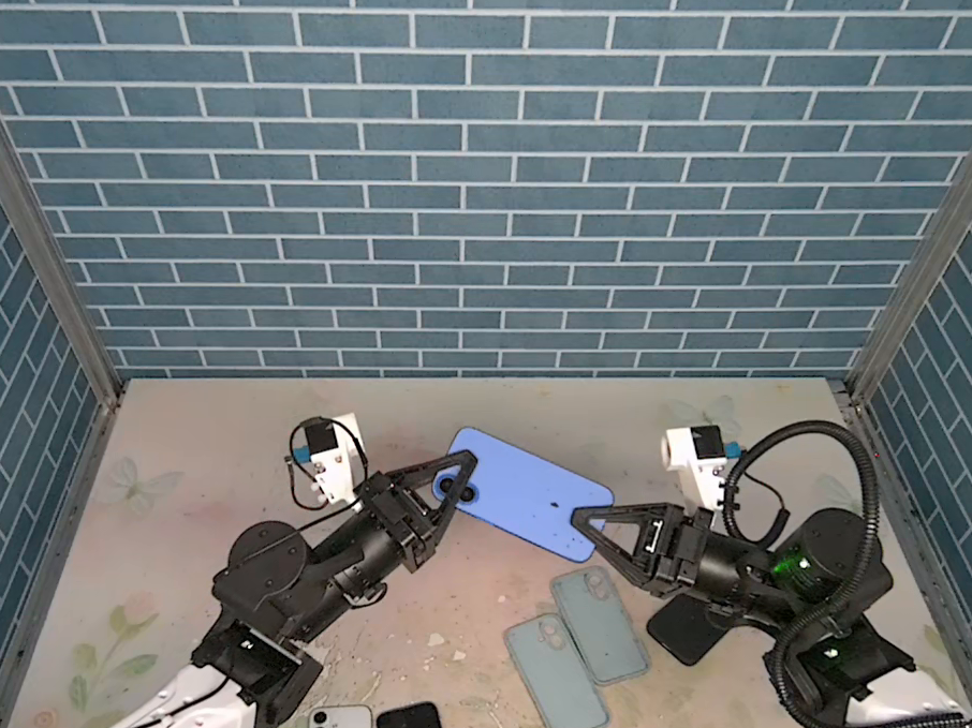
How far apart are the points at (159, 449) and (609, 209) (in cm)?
72.3
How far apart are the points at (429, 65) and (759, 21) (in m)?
0.36
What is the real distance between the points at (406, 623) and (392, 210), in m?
0.53
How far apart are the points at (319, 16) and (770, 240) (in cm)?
64.1
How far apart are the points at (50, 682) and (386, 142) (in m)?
0.76
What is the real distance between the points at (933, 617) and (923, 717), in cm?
56.0
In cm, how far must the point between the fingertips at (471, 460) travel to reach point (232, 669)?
25.5
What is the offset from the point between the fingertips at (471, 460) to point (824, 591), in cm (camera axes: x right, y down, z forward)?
24.8, 9.2, -12.0
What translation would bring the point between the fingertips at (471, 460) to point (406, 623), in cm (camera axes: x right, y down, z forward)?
-7.5, 20.4, 29.9
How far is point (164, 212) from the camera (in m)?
1.04
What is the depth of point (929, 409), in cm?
111.5
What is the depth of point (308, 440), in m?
0.67
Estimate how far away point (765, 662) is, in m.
0.61
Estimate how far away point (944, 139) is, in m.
0.96
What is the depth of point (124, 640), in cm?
96.1
